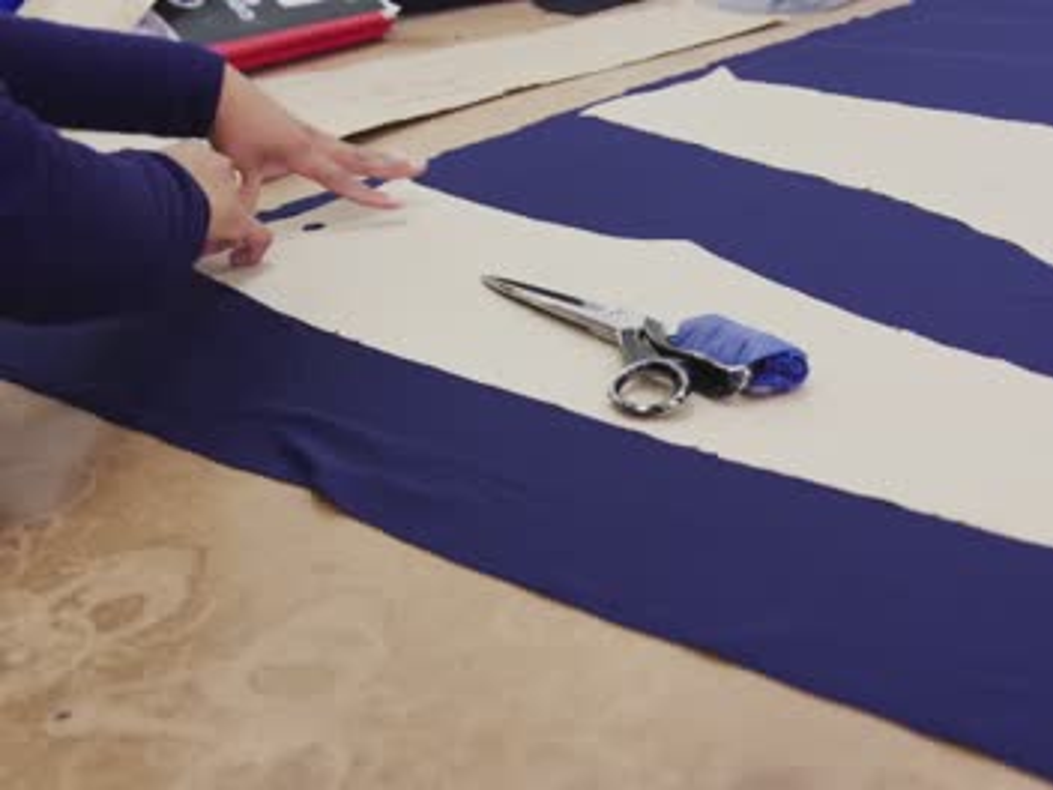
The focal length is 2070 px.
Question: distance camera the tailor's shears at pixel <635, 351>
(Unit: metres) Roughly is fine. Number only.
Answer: 1.50

